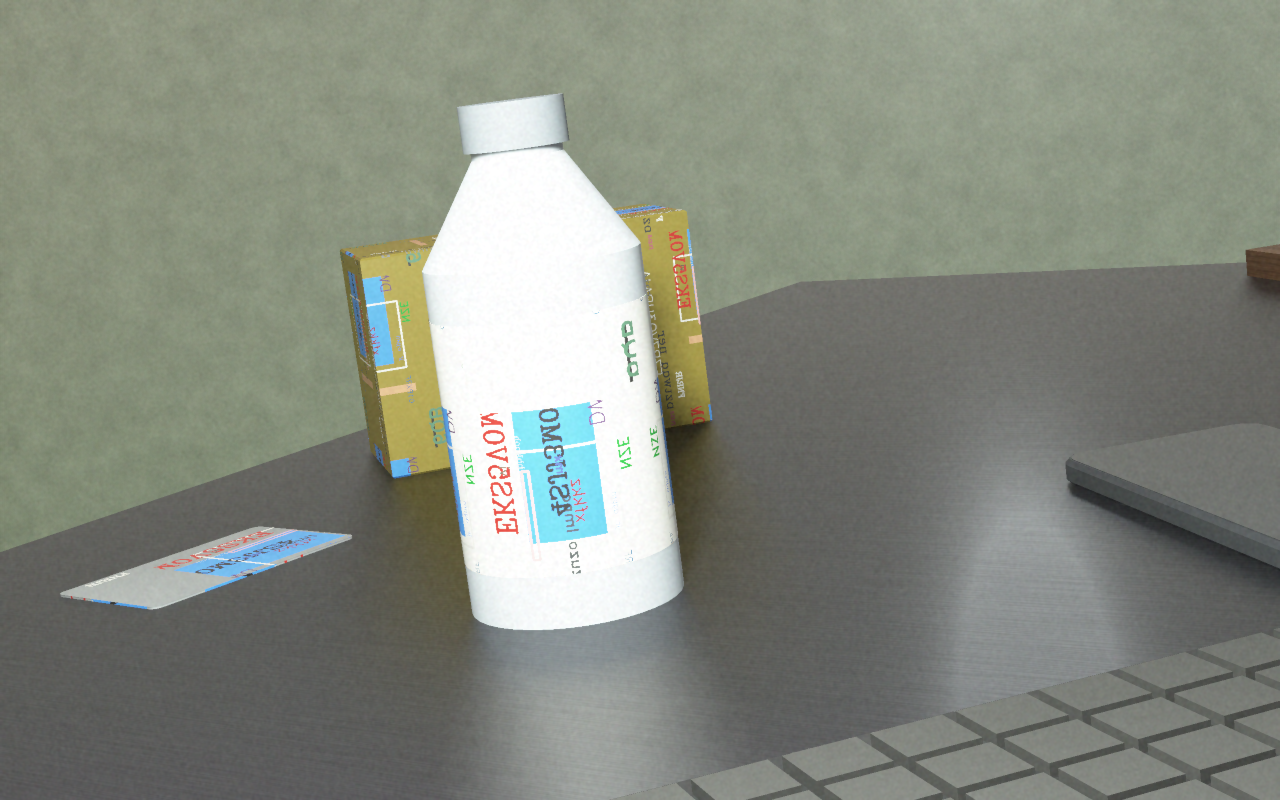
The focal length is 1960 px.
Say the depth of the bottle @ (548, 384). 52.9 centimeters
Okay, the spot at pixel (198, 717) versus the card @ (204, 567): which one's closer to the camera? the spot at pixel (198, 717)
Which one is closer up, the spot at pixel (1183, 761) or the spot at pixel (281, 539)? the spot at pixel (1183, 761)
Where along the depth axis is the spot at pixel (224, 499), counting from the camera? 77.7 centimeters
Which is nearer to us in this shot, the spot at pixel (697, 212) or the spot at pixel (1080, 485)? the spot at pixel (1080, 485)
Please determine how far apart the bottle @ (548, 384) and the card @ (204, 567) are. 19.2 centimeters
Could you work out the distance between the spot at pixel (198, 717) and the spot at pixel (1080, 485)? 28.2 centimeters
